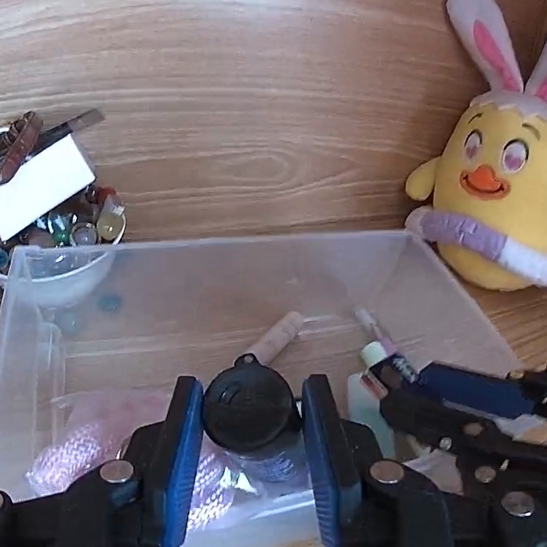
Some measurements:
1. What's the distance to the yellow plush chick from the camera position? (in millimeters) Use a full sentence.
The depth of the yellow plush chick is 300 mm.
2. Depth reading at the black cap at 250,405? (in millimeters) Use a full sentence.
The black cap at 250,405 has a depth from the camera of 106 mm.
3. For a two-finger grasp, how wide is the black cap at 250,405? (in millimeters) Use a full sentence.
The estimated width of the black cap at 250,405 is 24 mm.
